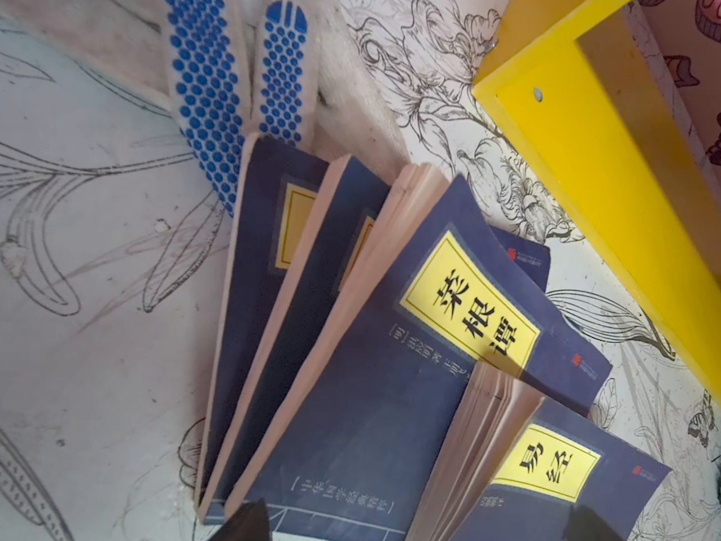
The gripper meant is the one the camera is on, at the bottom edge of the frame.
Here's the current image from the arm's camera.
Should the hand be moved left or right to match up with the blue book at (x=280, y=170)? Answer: left
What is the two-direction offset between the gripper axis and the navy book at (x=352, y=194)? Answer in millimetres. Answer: To line the gripper up with the navy book at (x=352, y=194) in its own frame, it should move 22 mm to the left and 60 mm up.
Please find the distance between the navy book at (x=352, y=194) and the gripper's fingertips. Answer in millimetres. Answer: About 106 mm straight-line.
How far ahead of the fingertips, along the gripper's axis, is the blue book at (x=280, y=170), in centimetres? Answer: About 8.7 cm.
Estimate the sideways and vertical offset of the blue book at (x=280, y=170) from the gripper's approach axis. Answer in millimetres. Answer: It's 48 mm to the left and 68 mm up in the gripper's frame.
